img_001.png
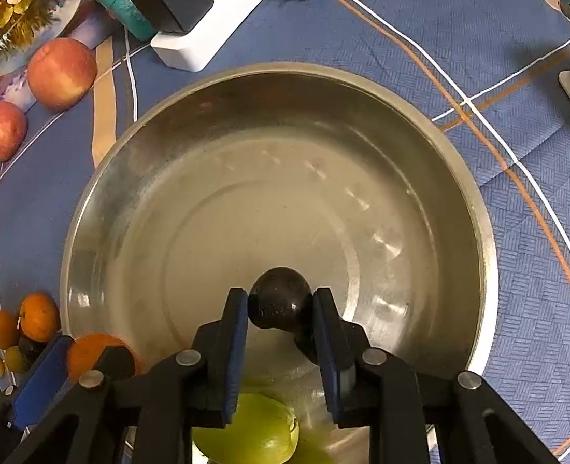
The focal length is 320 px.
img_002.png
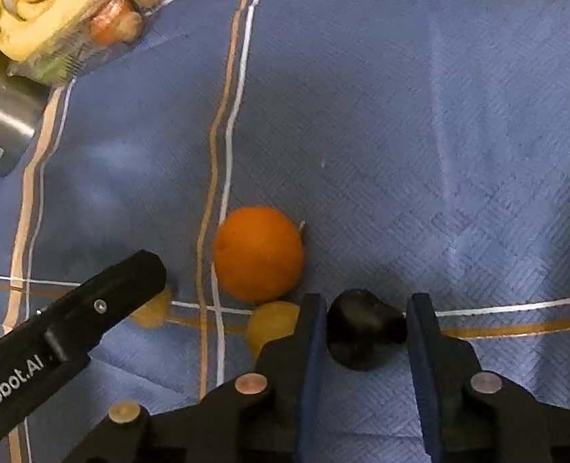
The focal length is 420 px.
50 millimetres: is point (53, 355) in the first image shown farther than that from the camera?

yes

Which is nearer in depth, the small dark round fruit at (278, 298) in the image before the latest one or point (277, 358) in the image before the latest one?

the small dark round fruit at (278, 298) in the image before the latest one

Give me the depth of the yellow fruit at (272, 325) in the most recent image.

about 143 millimetres

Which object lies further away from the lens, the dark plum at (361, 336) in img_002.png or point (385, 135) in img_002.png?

point (385, 135) in img_002.png

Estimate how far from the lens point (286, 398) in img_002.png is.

about 82 millimetres

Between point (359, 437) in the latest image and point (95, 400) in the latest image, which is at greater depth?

point (95, 400) in the latest image

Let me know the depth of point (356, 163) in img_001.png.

about 165 millimetres

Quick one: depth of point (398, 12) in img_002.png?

about 167 millimetres

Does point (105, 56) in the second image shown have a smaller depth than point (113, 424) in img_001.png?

no

